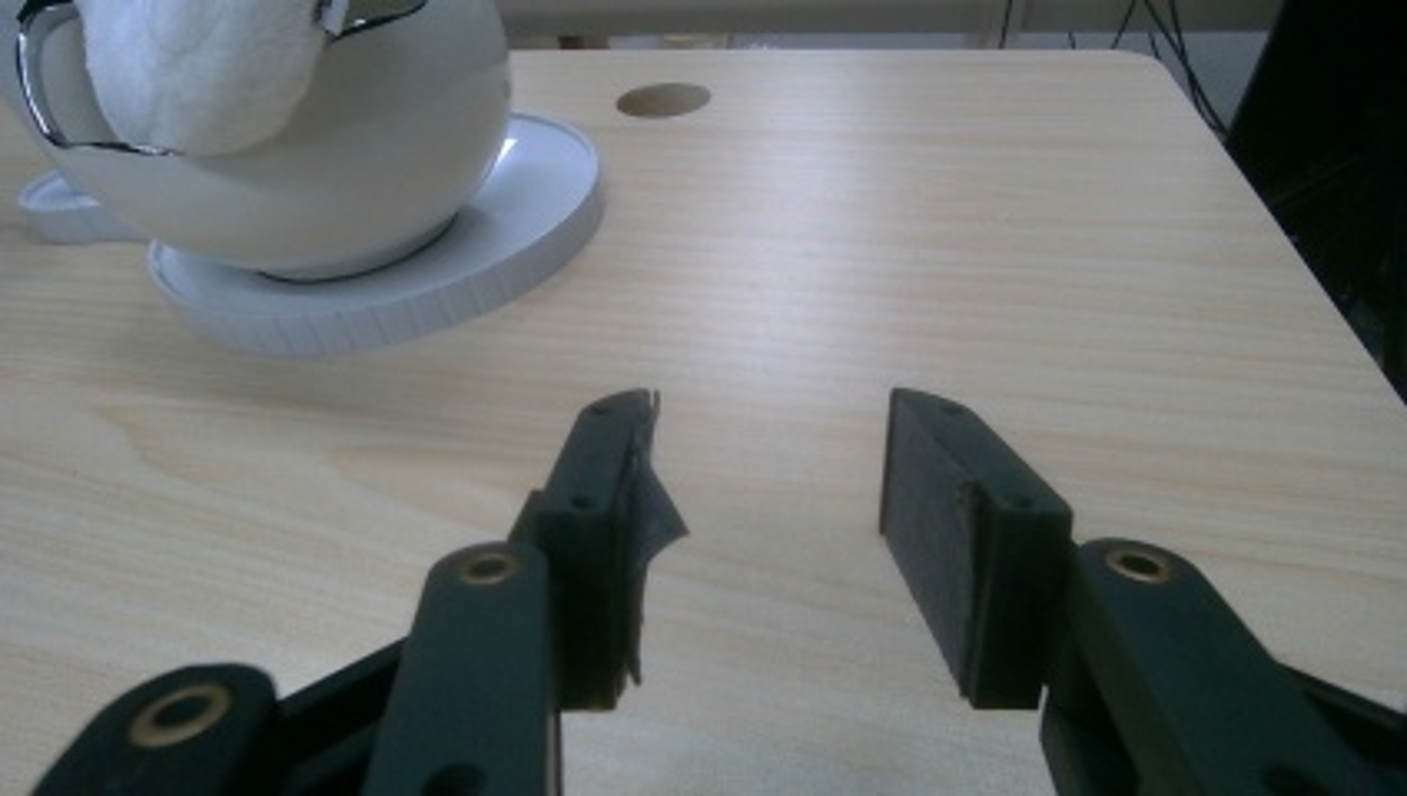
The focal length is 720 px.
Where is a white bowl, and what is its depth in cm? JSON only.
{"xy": [313, 207], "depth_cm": 19.9}
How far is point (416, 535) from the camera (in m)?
0.171
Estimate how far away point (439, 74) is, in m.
0.194
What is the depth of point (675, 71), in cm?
40.4
